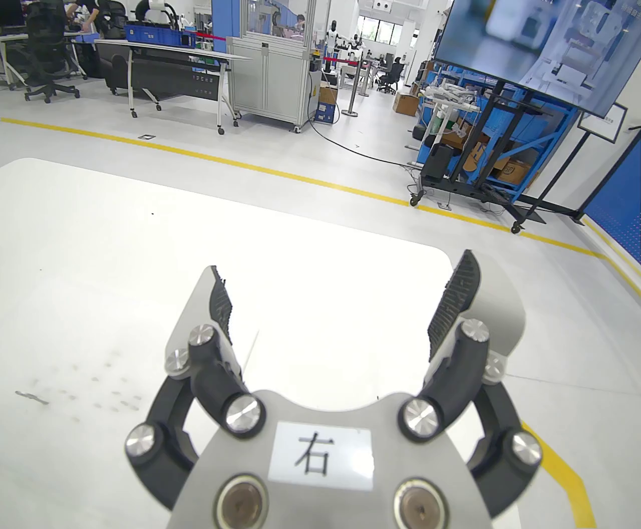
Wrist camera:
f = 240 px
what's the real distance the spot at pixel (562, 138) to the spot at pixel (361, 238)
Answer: ~3.00m.
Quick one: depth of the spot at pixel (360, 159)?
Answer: ~2.88m.
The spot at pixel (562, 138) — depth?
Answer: ~2.19m.
